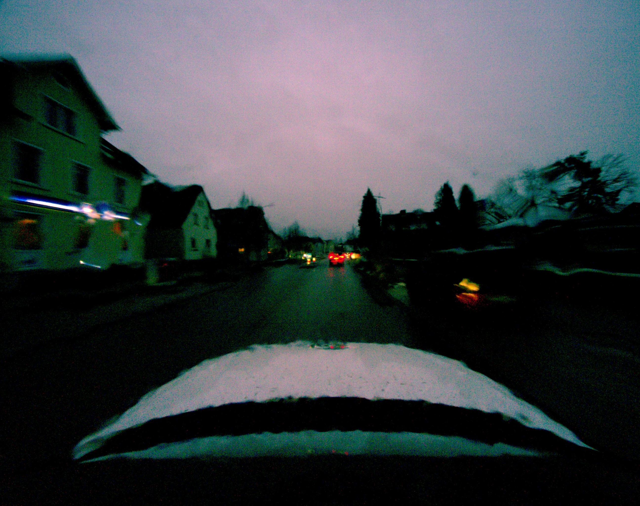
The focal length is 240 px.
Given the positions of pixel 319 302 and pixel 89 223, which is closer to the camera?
pixel 319 302

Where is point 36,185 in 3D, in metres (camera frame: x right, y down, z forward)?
(-15.32, -3.46, 12.74)

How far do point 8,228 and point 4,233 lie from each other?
65.8 inches

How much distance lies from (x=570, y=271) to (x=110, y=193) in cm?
2455

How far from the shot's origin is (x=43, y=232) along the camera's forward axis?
12.9 m

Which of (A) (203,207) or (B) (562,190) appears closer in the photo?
(A) (203,207)

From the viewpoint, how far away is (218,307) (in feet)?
24.6

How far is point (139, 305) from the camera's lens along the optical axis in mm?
8325

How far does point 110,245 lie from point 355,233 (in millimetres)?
31105

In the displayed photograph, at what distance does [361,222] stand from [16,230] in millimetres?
34721

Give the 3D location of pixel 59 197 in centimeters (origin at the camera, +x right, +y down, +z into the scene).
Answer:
(-1507, -302, 1360)

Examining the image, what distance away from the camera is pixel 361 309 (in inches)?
257

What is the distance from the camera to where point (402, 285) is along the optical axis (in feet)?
31.0

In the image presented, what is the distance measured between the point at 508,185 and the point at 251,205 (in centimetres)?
2316

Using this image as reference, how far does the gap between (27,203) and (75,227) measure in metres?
2.55

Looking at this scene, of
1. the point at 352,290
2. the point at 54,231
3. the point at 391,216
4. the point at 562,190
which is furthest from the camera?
the point at 562,190

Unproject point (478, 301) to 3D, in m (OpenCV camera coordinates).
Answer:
(2.83, 0.91, 4.40)

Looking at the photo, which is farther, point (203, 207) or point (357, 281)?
point (203, 207)

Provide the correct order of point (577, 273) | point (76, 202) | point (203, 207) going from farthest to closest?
point (203, 207), point (76, 202), point (577, 273)

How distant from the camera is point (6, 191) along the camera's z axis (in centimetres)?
1133

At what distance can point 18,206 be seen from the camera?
11.8 m

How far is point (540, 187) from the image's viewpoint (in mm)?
41988

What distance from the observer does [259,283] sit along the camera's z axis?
1321cm
